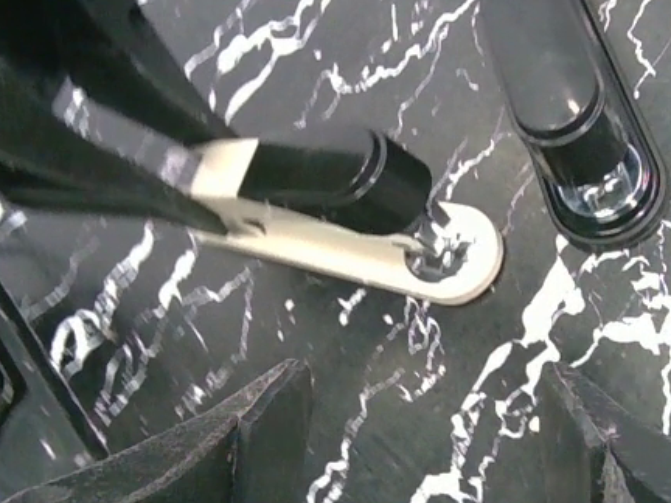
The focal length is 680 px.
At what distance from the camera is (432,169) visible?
269 mm

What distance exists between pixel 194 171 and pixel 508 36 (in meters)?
0.14

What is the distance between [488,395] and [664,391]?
60 mm

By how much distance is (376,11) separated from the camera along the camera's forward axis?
0.31 metres

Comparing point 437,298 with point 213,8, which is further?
point 213,8

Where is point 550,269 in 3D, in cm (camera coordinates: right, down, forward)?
(7.5, 0.6, 22.7)

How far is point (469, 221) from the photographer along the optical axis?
24.5 cm

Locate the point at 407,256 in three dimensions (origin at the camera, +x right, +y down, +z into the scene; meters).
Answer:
(0.027, 0.002, 0.245)

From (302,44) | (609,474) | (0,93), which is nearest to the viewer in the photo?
(609,474)

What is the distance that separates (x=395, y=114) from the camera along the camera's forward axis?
289 millimetres

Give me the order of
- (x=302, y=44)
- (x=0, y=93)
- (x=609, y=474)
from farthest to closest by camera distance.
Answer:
(x=302, y=44), (x=0, y=93), (x=609, y=474)

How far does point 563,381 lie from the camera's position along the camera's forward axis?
121 millimetres

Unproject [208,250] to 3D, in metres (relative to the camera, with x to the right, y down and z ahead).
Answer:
(-0.057, 0.000, 0.332)

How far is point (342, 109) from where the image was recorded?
307 millimetres

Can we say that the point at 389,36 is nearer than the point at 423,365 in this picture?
No

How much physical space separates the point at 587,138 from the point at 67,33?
166mm

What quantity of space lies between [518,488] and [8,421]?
0.29 meters

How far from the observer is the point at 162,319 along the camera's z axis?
0.34 meters

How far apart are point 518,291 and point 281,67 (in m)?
0.17

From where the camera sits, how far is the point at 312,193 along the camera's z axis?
0.21 metres

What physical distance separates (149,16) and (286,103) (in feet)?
0.45

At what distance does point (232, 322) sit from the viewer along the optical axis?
31.0 centimetres

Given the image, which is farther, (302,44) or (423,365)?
(302,44)
